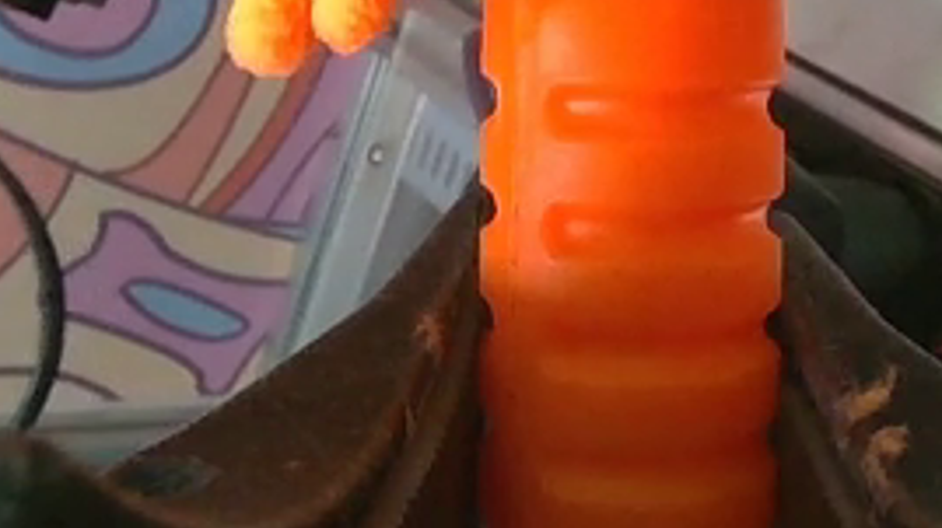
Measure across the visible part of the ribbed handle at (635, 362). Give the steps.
True size ≈ 2.2 cm
Endpoints: (483, 360), (774, 364)
Apparent size = √((774 - 483)² + (364 - 360)²) = 291 px
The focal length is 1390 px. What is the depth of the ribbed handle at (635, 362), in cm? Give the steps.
Distance = focal length · true size / apparent size = 1390 · 2.2 / 291 = 10.5 cm
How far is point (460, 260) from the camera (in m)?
0.121
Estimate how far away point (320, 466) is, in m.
0.078
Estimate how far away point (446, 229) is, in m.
0.133
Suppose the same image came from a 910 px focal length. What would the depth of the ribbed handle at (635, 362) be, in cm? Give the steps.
Distance = focal length · true size / apparent size = 910 · 2.2 / 291 = 6.9 cm
